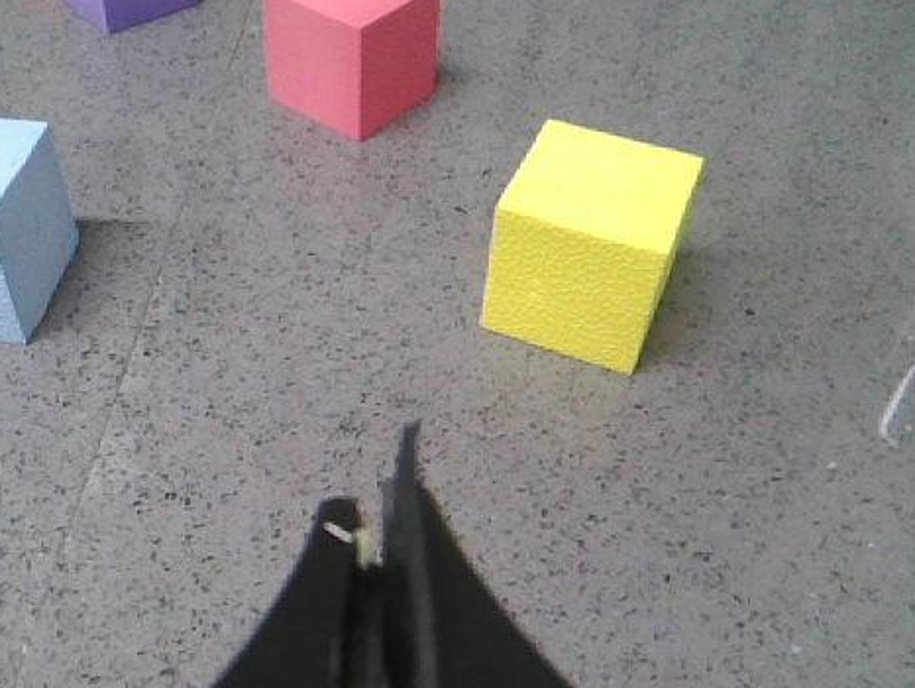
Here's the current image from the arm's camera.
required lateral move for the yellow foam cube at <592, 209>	right
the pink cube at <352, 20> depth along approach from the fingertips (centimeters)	35.0
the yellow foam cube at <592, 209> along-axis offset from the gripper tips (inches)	8.9
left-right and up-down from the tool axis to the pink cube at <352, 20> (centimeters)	left: 1.0 / up: 3.7
